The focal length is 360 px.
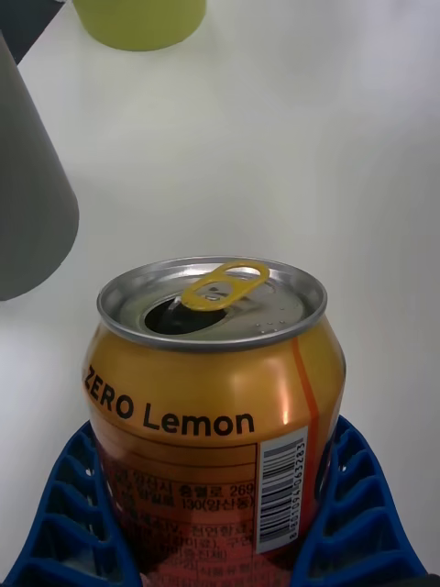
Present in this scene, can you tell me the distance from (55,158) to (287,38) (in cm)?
32.8

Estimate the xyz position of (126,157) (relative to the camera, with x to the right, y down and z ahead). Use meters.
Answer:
(-0.097, -0.144, 0.374)

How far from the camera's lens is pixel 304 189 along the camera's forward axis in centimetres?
36.3

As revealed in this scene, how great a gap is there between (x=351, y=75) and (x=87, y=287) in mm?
382

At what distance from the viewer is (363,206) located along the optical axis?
35.8 cm

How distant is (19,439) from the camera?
283mm

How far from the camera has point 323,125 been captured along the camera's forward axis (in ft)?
1.286

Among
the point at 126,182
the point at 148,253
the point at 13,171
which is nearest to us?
the point at 13,171

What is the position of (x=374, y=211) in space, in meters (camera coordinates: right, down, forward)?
(0.155, -0.083, 0.356)

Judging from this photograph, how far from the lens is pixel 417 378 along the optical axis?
0.991 ft

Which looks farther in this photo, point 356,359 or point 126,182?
point 126,182

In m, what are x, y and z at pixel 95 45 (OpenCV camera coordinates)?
(-0.147, -0.299, 0.427)

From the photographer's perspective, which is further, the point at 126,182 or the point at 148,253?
the point at 126,182

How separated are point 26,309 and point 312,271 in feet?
0.855

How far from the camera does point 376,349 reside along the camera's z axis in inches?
12.19

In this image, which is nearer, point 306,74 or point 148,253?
point 148,253

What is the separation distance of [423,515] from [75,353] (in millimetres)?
301

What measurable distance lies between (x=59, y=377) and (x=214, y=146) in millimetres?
273

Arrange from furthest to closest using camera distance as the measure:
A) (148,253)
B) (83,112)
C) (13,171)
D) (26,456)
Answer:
(83,112) > (148,253) > (26,456) > (13,171)

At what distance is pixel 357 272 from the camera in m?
0.334

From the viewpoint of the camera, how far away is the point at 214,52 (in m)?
0.427

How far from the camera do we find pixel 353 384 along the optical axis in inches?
11.80

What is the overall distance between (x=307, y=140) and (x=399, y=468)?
322mm
